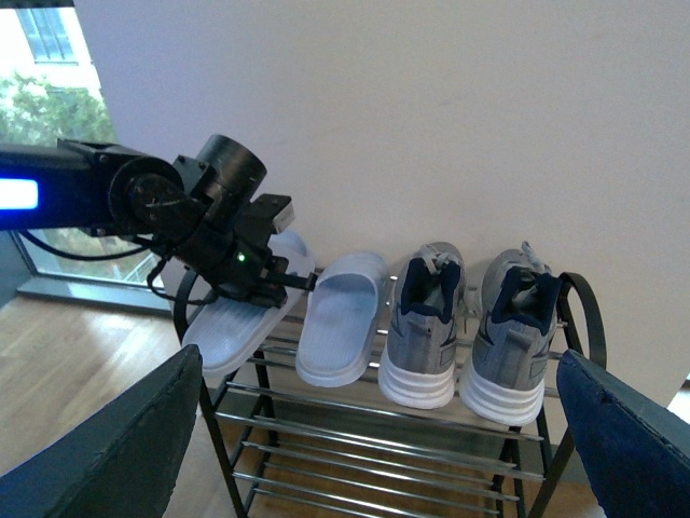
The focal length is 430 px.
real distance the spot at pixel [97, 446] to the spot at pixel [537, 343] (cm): 41
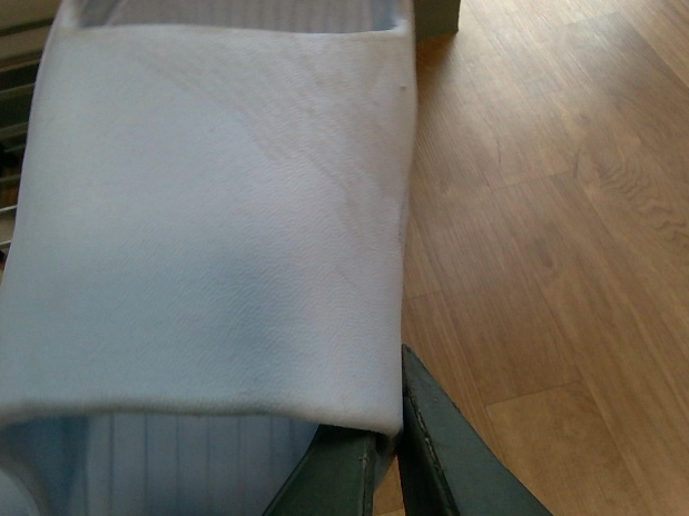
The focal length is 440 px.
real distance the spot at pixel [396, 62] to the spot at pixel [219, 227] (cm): 5
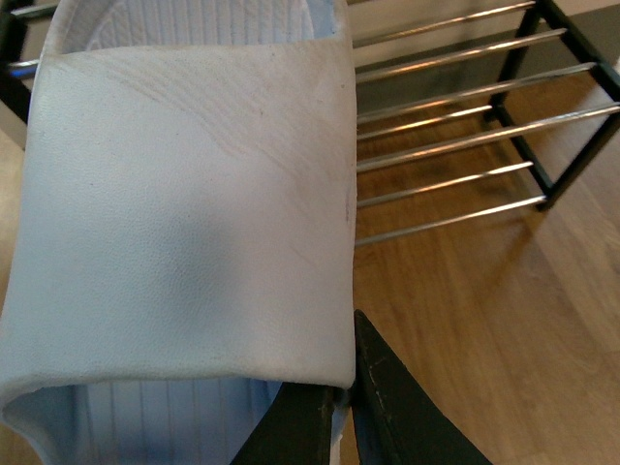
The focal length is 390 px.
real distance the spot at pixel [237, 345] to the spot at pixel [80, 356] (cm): 3
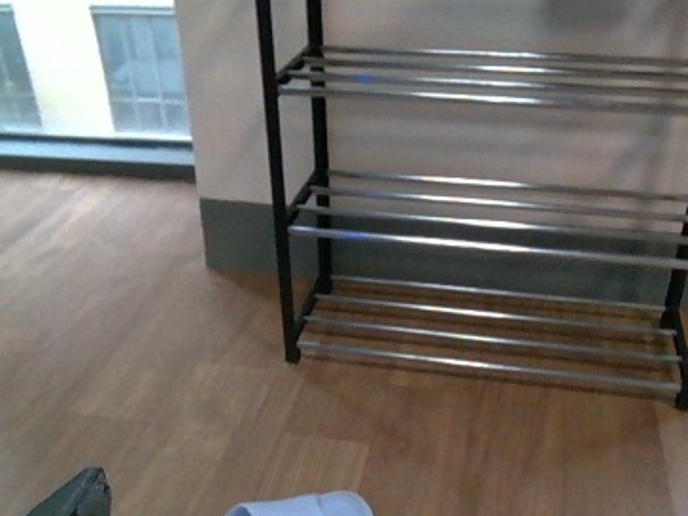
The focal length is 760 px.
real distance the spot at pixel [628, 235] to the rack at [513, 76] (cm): 29
